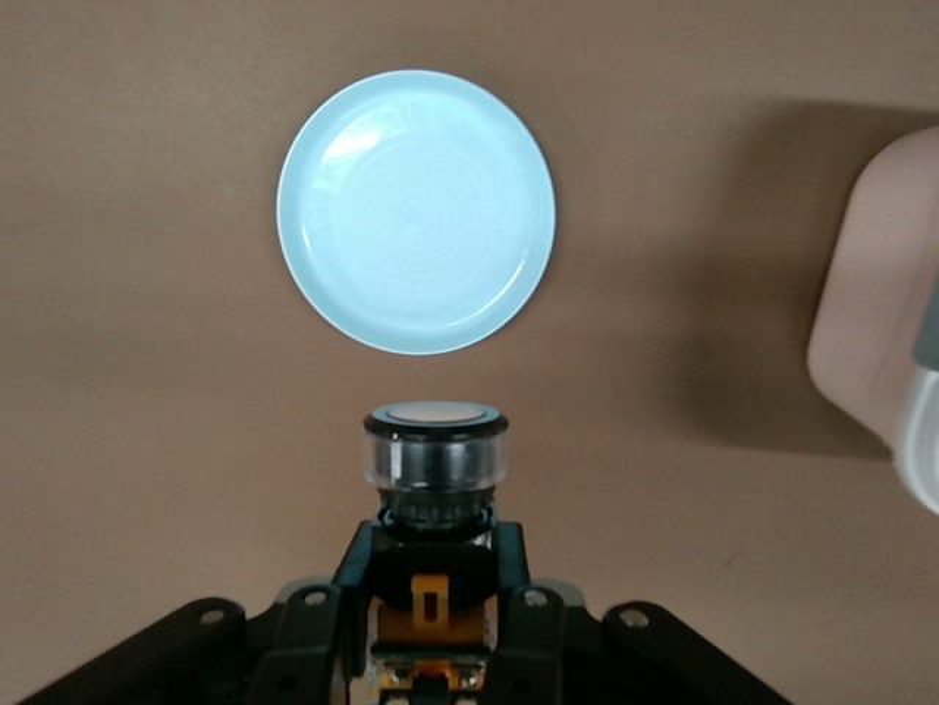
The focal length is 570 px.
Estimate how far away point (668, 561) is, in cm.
48.4
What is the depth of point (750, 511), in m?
0.470
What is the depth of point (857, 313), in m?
0.361
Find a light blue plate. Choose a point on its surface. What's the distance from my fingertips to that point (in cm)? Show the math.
Where the fingertips would meet: at (438, 573), depth ≈ 16.4 cm
Light blue plate: at (415, 197), depth ≈ 39.0 cm
Forward = object depth − fingertip depth = 39.0 − 16.4 = 22.6 cm
Right of the fingertips ≈ -3.0 cm
Down from the fingertips ≈ -17.3 cm
Distance = √(forward² + right² + down²) = √(22.6² + (-3.0)² + (-17.3)²) = 28.6 cm
